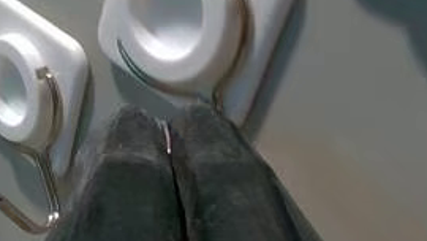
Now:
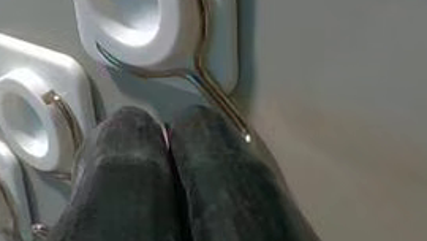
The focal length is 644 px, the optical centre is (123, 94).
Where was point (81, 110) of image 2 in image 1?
[71, 95]
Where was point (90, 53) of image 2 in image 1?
[104, 46]
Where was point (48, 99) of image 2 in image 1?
[40, 74]
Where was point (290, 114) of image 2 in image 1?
[287, 168]
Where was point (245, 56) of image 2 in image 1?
[263, 102]
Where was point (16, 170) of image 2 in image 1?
out of view
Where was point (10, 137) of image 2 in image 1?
out of view
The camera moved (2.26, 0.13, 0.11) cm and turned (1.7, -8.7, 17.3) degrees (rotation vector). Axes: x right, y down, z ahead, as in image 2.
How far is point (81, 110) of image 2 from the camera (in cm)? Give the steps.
In image 1: (71, 95)
Lens distortion: small
With the camera's turn undone = (71, 95) rotated by (-1.7, 8.7, -17.3) degrees = (173, 115)
Shift in x = 173 − 81 = 92 px
Pixels from centre = 173 − 123 = 50 px
Depth = (focal length × move right − pixels from centre × move ahead) / shift = (644 × 2.26 − 50 × 0.11) / 92 = (1455.44 − 5.5) / 92 = 1449.94 / 92 = 15.8 cm
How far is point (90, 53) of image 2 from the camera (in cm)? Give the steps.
In image 1: (104, 46)
Lens distortion: small
With the camera's turn undone = (104, 46) rotated by (-1.7, 8.7, -17.3) degrees = (190, 58)
Shift in x = 190 − 90 = 100 px
Pixels from centre = 190 − 123 = 67 px
Depth = (focal length × move right − pixels from centre × move ahead) / shift = (644 × 2.26 − 67 × 0.11) / 100 = (1455.44 − 7.37) / 100 = 1448.07 / 100 = 14.5 cm
